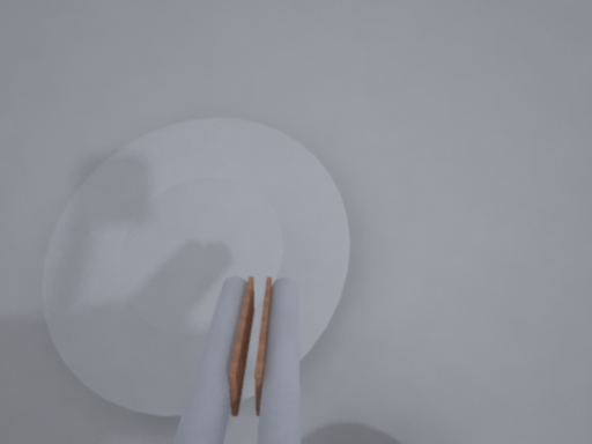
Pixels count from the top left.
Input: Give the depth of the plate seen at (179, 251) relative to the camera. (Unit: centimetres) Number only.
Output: 22
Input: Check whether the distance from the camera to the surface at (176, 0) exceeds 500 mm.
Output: Nope.
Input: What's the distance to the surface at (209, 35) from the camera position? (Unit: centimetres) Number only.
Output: 30
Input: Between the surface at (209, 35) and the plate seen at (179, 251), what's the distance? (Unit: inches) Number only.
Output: 8
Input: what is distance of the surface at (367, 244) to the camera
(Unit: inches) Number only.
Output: 8
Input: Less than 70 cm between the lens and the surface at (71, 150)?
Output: Yep.
